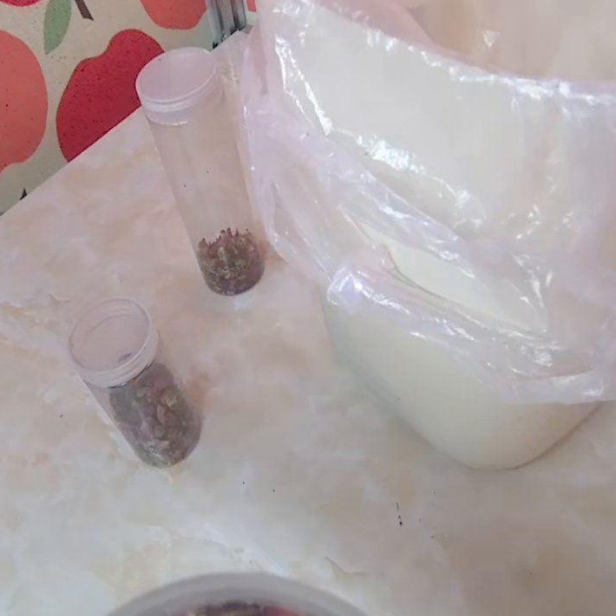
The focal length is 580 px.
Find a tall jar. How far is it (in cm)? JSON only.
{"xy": [184, 90], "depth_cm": 37.0}
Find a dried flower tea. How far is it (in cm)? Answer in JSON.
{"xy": [230, 257], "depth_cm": 48.0}
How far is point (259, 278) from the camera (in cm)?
51.2
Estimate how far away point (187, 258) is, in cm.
54.6
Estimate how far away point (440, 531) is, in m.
0.37
